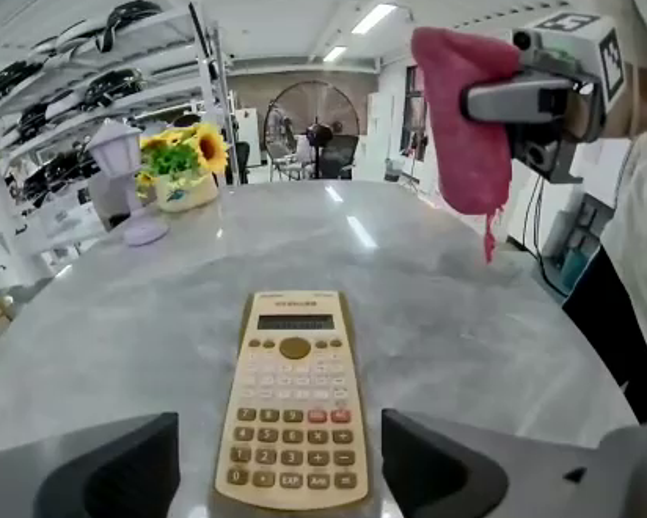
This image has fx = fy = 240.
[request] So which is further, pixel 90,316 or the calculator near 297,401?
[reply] pixel 90,316
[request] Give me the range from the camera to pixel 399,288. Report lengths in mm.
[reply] 237 millimeters
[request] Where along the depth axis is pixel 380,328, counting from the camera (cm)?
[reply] 18.8 centimeters
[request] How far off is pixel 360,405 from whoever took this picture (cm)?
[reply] 11.6 centimeters
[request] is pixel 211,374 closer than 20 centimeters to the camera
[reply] yes
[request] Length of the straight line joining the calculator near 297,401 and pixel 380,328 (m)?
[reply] 0.098 meters
